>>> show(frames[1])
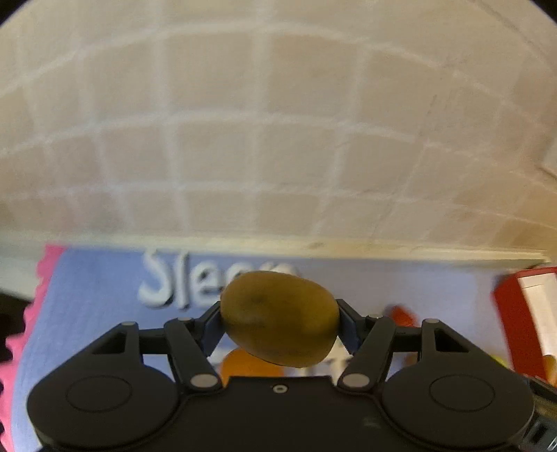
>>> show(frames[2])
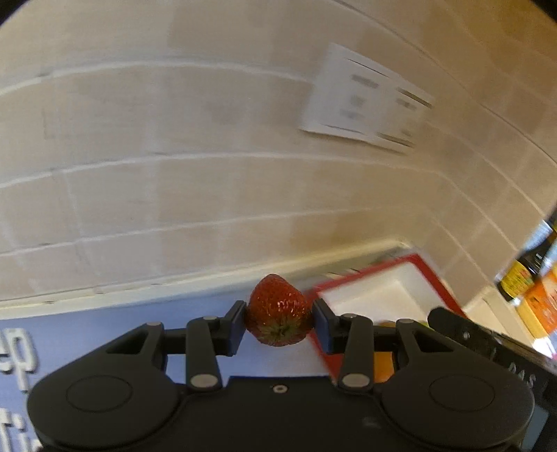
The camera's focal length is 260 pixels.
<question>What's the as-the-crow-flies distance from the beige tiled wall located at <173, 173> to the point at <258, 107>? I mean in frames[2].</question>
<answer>3.4in</answer>
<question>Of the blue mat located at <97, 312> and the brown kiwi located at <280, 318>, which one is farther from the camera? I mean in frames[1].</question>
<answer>The blue mat</answer>
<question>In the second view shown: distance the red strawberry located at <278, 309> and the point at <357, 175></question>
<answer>8.7in</answer>
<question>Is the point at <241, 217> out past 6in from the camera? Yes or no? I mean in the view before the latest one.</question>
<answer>Yes</answer>
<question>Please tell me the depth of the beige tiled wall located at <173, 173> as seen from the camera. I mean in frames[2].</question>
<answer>7.7in</answer>
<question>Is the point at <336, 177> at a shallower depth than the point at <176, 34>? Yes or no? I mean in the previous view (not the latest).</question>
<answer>No</answer>
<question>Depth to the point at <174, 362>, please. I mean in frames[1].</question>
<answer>2.6in</answer>
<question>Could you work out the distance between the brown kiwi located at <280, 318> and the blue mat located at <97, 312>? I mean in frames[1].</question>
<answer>9.1in</answer>
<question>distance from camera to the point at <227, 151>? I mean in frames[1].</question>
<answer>8.6in</answer>
